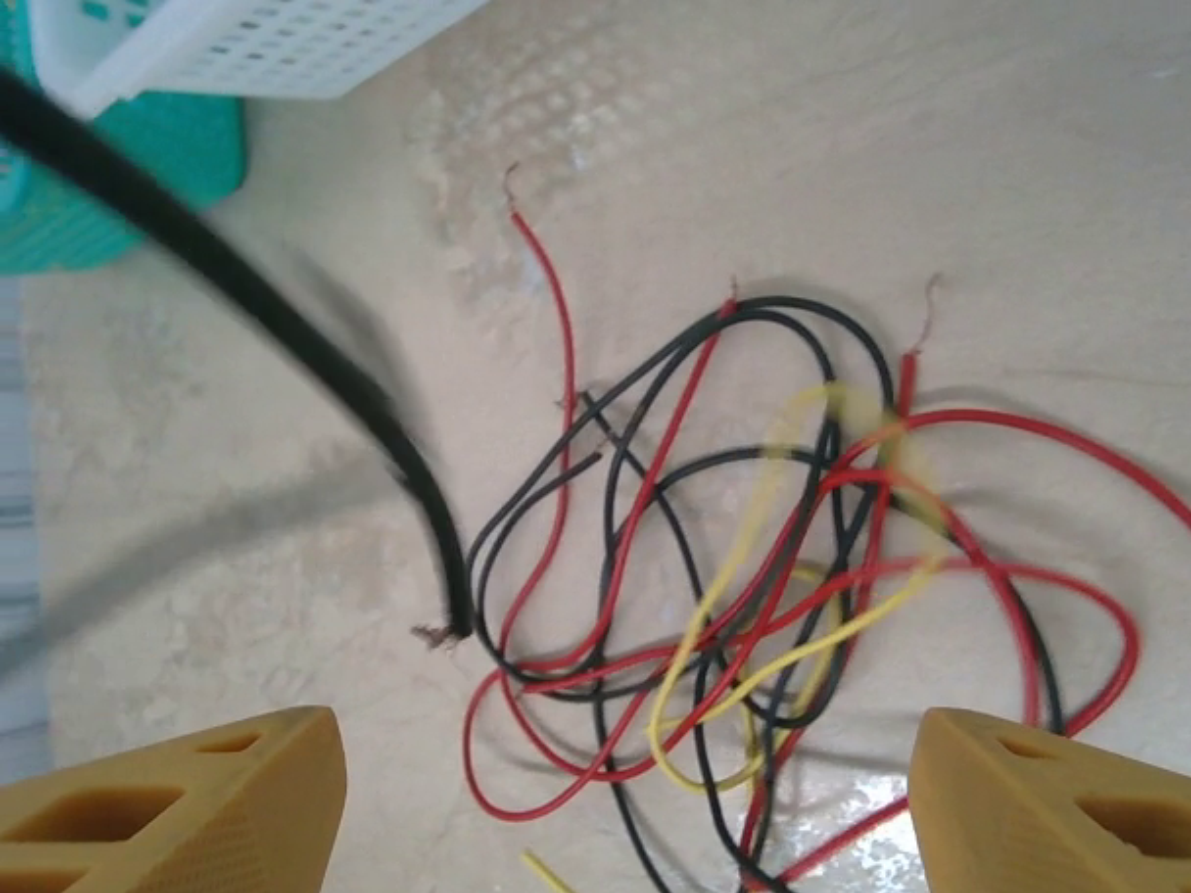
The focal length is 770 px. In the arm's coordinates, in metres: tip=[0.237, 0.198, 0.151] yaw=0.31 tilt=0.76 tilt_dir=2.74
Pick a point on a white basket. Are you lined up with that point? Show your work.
White basket: pixel (281, 38)
Going straight down, the gripper lands at: (935, 590)
Gap right in the picture: about -0.200 m
Gap up in the picture: about 0.183 m
Picture right, in the arm's axes = (cos(yaw), sin(yaw)) = (cos(0.31), sin(0.31)) = (0.952, 0.305)
Picture up, in the arm's axes = (-sin(yaw), cos(yaw)) = (-0.305, 0.952)
Move = gap right * picture right + gap up * picture up = -0.200 * (0.952, 0.305) + 0.183 * (-0.305, 0.952) = (-0.246, 0.113) m
Target = tip + move = (0.237, 0.198) + (-0.246, 0.113) = (-0.009, 0.311) m
Distance to move = sqrt((-0.246)^2 + 0.113^2) = 0.271 m
Lined up (within 0.02 m)? 0.271 >= 0.02, so no
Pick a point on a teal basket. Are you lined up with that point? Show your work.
Teal basket: pixel (185, 138)
Going straight down, the gripper lands at: (935, 590)
Gap right in the picture: about -0.328 m
Gap up in the picture: about 0.188 m
Picture right, in the arm's axes = (cos(yaw), sin(yaw)) = (cos(0.31), sin(0.31)) = (0.952, 0.305)
Picture up, in the arm's axes = (-sin(yaw), cos(yaw)) = (-0.305, 0.952)
Move = gap right * picture right + gap up * picture up = -0.328 * (0.952, 0.305) + 0.188 * (-0.305, 0.952) = (-0.370, 0.079) m
Target = tip + move = (0.237, 0.198) + (-0.370, 0.079) = (-0.133, 0.277) m
Distance to move = sqrt((-0.370)^2 + 0.079^2) = 0.378 m
Lined up (within 0.02 m)? 0.378 >= 0.02, so no
